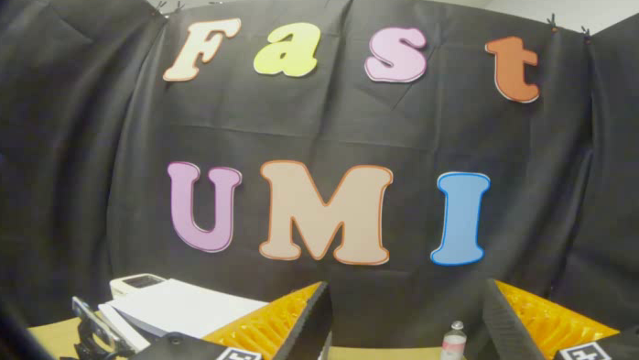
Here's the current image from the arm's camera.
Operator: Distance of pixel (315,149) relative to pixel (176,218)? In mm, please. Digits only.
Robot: 537
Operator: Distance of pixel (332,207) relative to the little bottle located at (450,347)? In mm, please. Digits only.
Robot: 553
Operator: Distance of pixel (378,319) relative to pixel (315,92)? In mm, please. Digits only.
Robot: 794
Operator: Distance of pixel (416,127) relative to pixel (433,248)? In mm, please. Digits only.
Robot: 400
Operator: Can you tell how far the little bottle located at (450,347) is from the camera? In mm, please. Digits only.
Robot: 611
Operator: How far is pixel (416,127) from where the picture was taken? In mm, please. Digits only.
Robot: 787
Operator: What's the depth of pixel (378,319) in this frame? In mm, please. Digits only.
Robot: 789
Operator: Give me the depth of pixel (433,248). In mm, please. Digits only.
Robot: 774
